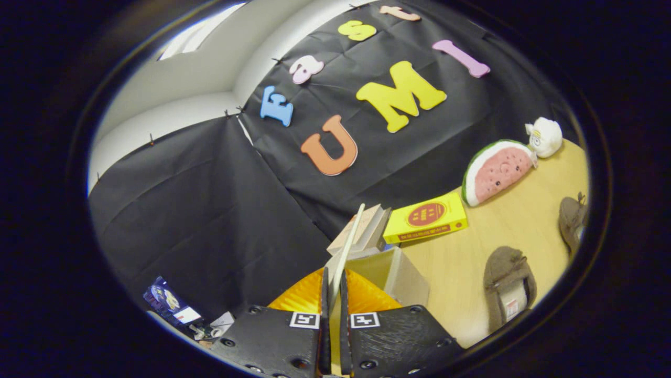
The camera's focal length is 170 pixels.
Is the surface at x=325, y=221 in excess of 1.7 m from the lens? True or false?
False
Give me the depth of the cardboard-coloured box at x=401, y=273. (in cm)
Maybe 21.1 cm.
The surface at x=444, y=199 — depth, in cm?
I'd say 52.0 cm.
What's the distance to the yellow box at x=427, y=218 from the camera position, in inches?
Estimated at 19.1 in.
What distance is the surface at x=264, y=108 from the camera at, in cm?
95.1 cm, roughly.
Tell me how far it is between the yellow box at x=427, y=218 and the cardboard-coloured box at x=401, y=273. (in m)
Around 0.335 m.
